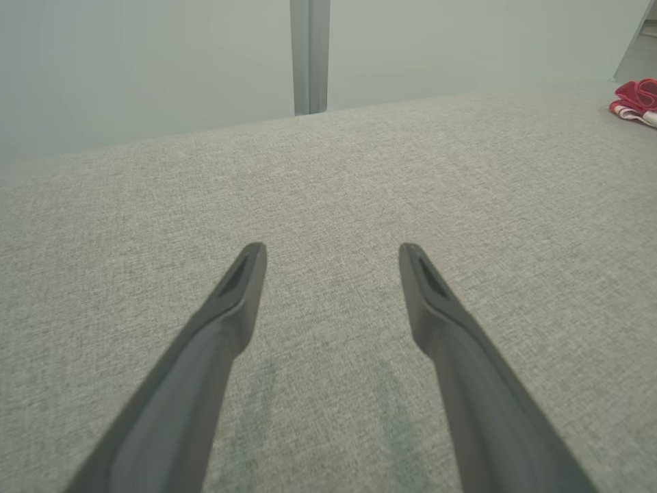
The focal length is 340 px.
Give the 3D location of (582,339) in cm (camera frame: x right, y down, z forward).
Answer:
(11.6, 4.2, 15.3)

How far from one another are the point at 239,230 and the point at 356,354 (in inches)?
3.90

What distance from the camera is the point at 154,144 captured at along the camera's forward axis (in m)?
0.30

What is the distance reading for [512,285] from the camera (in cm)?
17.2

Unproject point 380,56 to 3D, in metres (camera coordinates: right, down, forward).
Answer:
(0.106, -0.383, 0.660)

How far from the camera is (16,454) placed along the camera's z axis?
0.360ft

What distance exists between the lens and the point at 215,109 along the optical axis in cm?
58.4

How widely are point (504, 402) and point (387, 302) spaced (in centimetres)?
10.0

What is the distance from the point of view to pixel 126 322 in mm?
148

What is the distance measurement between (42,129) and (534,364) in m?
0.68

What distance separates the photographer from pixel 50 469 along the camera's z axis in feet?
0.35

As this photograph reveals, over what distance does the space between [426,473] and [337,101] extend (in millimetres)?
684

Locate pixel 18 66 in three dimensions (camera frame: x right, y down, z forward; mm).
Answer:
(-434, -252, 432)

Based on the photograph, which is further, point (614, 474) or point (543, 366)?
point (543, 366)

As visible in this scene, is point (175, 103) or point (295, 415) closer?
point (295, 415)

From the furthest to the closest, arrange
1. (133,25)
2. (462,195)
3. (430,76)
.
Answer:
(430,76) > (133,25) > (462,195)

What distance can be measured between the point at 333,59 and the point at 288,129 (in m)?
0.40

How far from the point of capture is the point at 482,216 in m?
0.21

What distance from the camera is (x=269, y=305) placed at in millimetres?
158

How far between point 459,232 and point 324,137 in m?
0.15

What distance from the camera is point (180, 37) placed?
494 millimetres

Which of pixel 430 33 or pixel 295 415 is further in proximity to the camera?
pixel 430 33

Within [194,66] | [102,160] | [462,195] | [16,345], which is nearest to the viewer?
[16,345]
